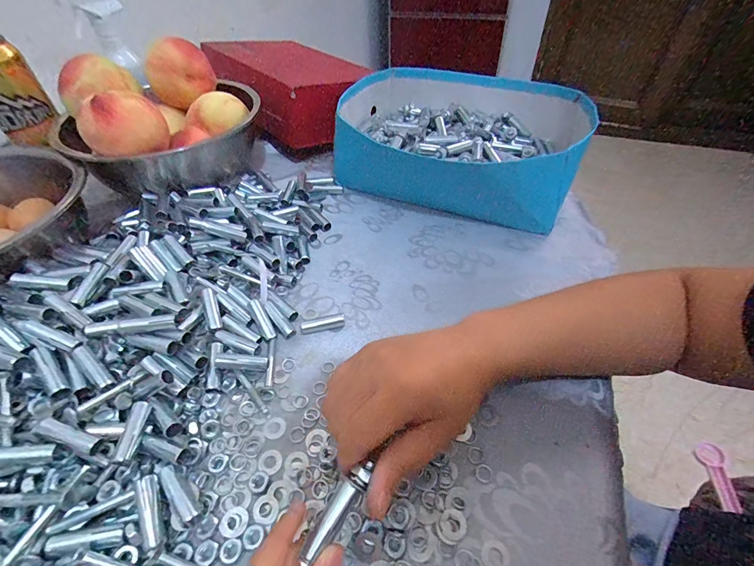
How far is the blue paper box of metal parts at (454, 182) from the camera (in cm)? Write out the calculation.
Edge pixels: (335, 112), (579, 166)
Real size ≈ 33.9 cm
Size in pixels = √((579 - 335)² + (166 - 112)²) = 250 px
Focal length ≈ 370 px
Distance from the camera = focal length × real size / size in pixels = 370 × 33.9 / 250 = 50.2 cm
